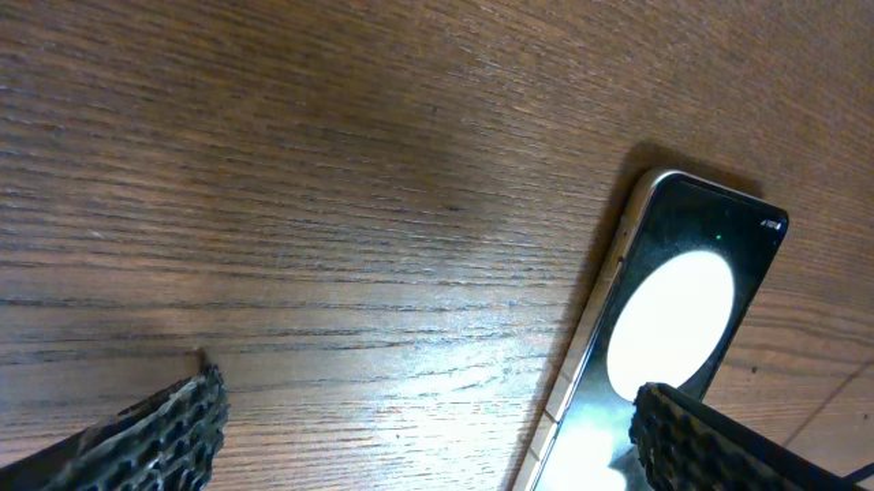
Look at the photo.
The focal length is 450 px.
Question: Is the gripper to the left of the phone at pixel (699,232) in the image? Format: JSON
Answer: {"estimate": true}

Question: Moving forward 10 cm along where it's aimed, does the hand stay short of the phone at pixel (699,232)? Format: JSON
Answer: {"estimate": false}

